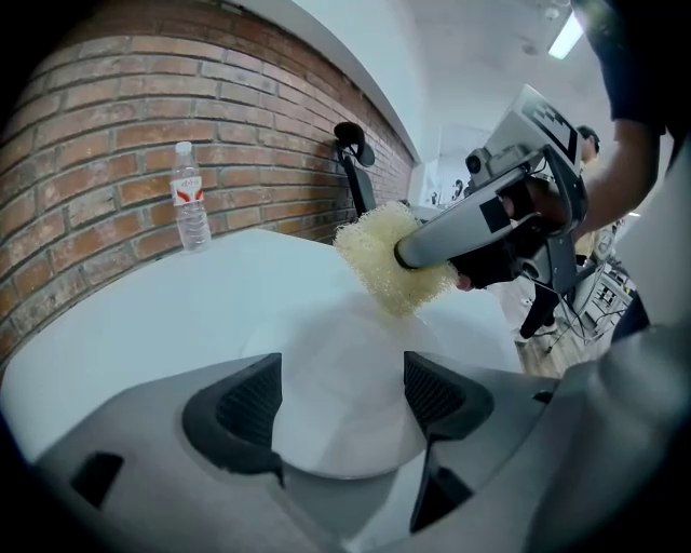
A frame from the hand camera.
Is the spot at pixel [419, 179] nearer to the camera than the yellow sponge at [391, 259], or the other way round?

the yellow sponge at [391, 259]

Checking: how far is the spot at pixel [411, 285] from my camera right now in centimeters? Roughly is fine.

12 centimeters

Tell me whether the spot at pixel [398, 188] is closer to the camera than the spot at pixel [246, 183]. True or false?

false

Do you think the spot at pixel [267, 399] or the spot at pixel [322, 140] is closer to the camera?

the spot at pixel [267, 399]

I want to know how far the spot at pixel [322, 140] is from the yellow sponge at [391, 259]. Give it in centimeters. Roughly is fine.

71 centimeters

What's the camera depth reading for the spot at pixel [428, 329] in centimeters? Roughly is fine.

16 centimeters

Determine the distance from the spot at pixel [411, 285] to the spot at pixel [246, 183]. Give it in centimeters. Roughly is fine.

49 centimeters

